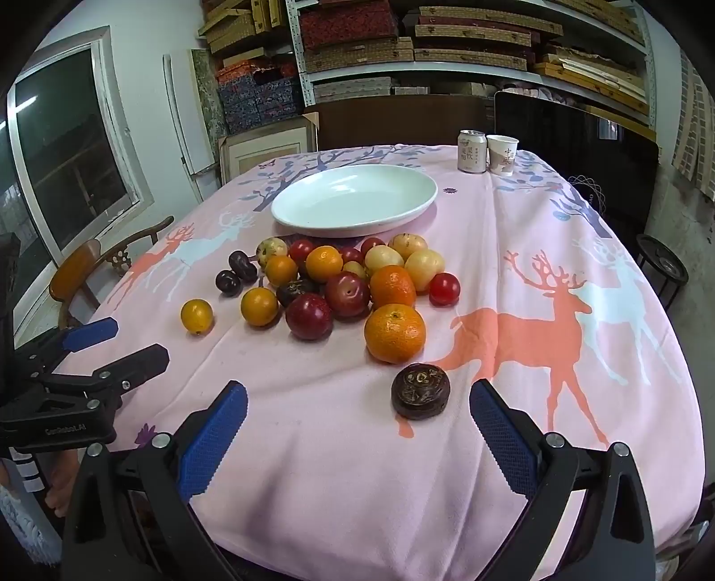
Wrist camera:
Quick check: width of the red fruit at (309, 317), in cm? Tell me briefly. For the red fruit at (309, 317), the width is 3.8 cm.
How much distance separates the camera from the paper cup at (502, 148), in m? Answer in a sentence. The camera is separated from the paper cup at (502, 148) by 0.445 m.
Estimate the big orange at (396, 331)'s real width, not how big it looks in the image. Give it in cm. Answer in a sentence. Side to side, the width of the big orange at (396, 331) is about 4.6 cm.
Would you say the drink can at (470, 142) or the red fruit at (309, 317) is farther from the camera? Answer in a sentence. In this photo, of the drink can at (470, 142) and the red fruit at (309, 317), the more distant one is the drink can.
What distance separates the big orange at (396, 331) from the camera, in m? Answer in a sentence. Seen from the camera, the big orange at (396, 331) lies at a depth of 0.194 m.
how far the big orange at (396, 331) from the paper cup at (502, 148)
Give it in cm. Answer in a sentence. A string stretched from the big orange at (396, 331) to the paper cup at (502, 148) would measure 50.4 cm.
